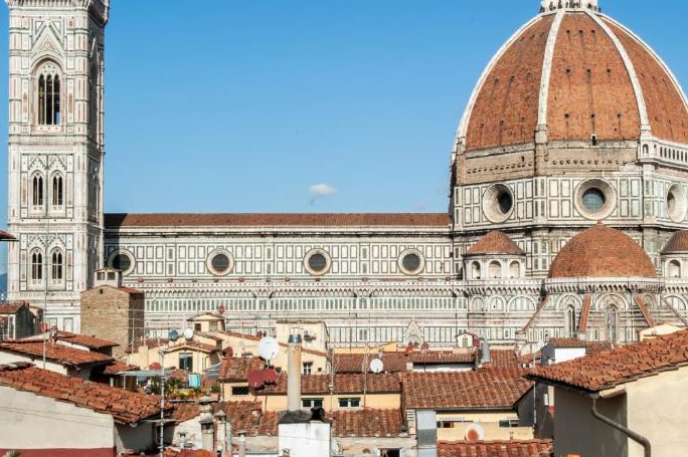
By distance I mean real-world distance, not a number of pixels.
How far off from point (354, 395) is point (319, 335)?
103ft

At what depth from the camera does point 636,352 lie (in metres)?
15.8

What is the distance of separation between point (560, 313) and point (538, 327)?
5.55ft

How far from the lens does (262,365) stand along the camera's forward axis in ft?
104

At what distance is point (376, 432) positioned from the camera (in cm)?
2143

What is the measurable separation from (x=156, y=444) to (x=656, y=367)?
7902 mm

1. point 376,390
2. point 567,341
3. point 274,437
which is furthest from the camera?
point 567,341

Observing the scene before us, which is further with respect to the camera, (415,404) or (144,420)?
(415,404)

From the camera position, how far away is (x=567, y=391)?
1502 cm

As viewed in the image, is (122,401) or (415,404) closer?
(122,401)

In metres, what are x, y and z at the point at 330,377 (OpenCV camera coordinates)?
(-0.32, 3.55, 28.49)

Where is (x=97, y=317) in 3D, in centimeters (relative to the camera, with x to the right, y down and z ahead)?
(-1010, 367, 4945)

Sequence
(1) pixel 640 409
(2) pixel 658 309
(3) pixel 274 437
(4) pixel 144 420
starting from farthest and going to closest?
1. (2) pixel 658 309
2. (3) pixel 274 437
3. (4) pixel 144 420
4. (1) pixel 640 409

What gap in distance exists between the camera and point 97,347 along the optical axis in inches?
1109

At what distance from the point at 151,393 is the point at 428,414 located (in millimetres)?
13649

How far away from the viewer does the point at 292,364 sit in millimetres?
16696

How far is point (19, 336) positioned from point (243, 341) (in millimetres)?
9943

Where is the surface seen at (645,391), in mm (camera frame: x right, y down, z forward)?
(3172, 1717, 12421)

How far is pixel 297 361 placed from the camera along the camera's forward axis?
17.9 meters

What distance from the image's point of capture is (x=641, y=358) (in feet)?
46.2

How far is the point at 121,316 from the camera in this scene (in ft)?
163

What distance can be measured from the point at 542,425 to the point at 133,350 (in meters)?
27.2

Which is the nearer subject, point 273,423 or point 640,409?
point 640,409
